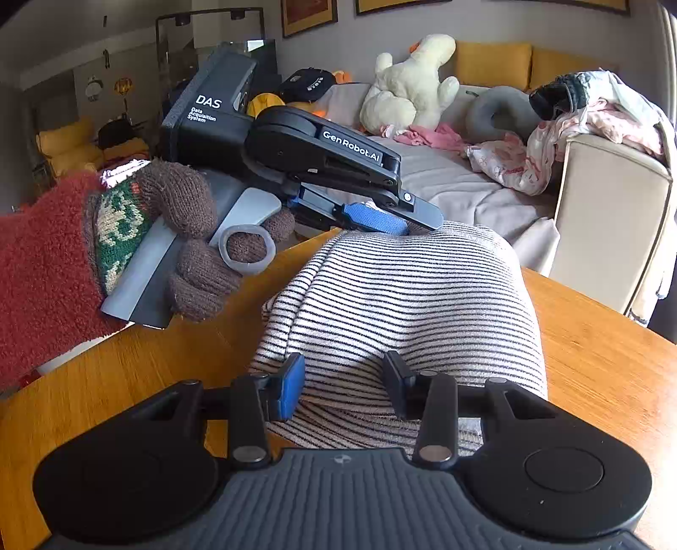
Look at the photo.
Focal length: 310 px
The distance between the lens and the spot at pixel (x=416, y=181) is 0.805 m.
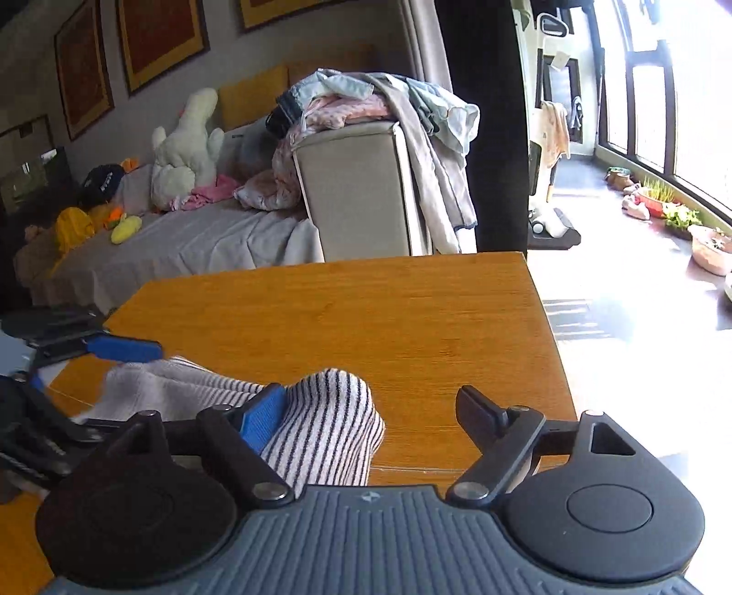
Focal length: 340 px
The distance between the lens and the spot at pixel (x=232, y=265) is 0.881 m.
